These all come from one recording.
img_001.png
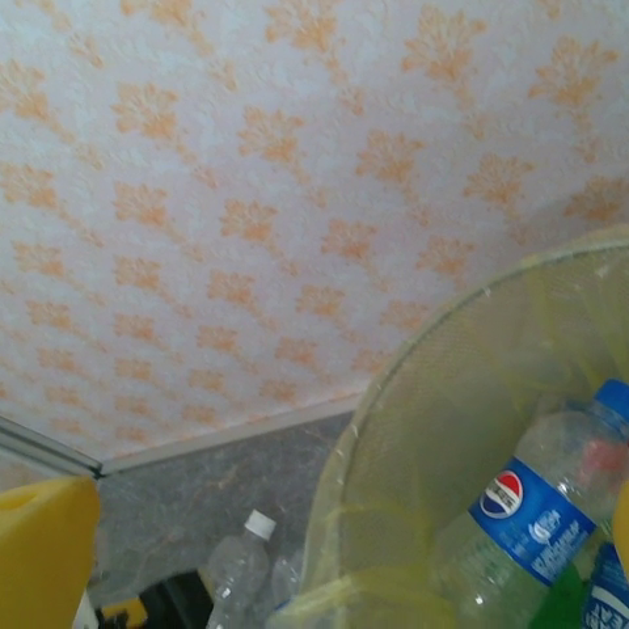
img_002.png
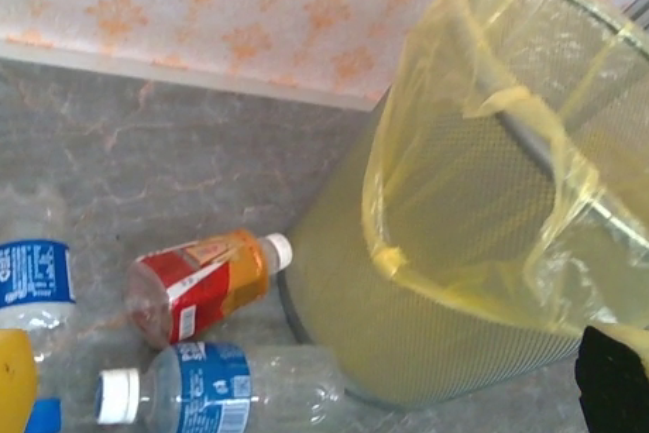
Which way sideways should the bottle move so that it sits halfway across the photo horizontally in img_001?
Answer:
left
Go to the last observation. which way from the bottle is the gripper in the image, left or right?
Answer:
right
